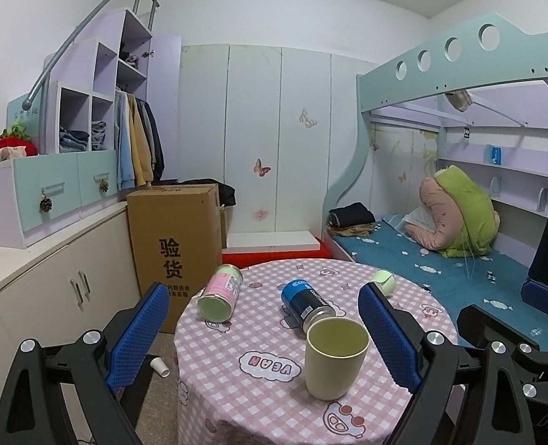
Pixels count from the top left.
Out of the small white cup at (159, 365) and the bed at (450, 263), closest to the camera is the small white cup.
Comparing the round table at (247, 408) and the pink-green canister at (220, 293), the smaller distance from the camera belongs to the round table.
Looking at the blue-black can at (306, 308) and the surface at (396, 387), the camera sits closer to the surface at (396, 387).
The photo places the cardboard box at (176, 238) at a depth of 47.0 inches.
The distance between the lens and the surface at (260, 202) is 76.6 inches.
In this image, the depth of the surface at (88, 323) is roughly 28.6 inches.
